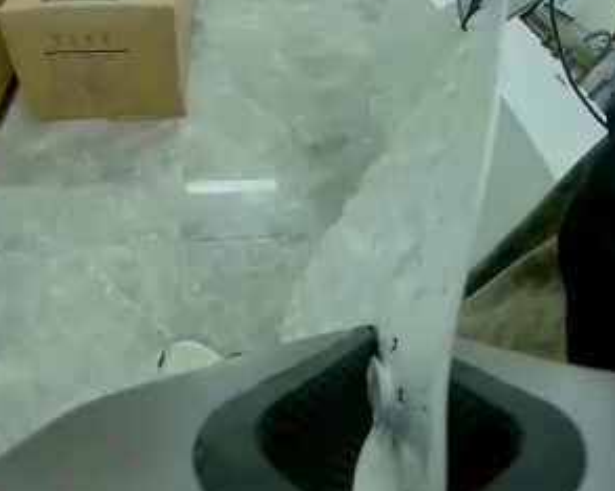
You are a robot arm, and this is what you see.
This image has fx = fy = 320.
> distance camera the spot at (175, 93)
111.7cm
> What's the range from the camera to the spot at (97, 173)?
104.5cm
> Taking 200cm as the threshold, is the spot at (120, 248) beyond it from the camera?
no
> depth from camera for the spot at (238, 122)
127.2cm
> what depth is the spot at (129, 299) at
91.8cm
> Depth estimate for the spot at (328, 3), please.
197.2cm
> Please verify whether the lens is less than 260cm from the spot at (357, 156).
yes
